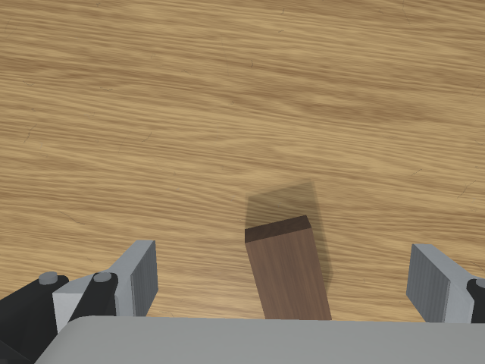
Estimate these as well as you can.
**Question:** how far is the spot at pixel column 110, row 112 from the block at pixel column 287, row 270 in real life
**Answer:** about 15.4 centimeters

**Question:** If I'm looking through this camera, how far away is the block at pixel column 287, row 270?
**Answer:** about 24.6 centimeters

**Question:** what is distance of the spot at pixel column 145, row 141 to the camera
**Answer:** about 24.8 centimeters

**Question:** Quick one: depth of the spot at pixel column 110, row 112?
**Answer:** about 24.3 centimeters

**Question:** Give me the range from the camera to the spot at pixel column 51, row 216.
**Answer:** about 26.2 centimeters

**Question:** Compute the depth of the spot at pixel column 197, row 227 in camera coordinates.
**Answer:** about 26.3 centimeters

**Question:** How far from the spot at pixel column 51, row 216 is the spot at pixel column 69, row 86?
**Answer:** about 9.1 centimeters

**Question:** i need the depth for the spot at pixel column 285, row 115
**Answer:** about 24.2 centimeters

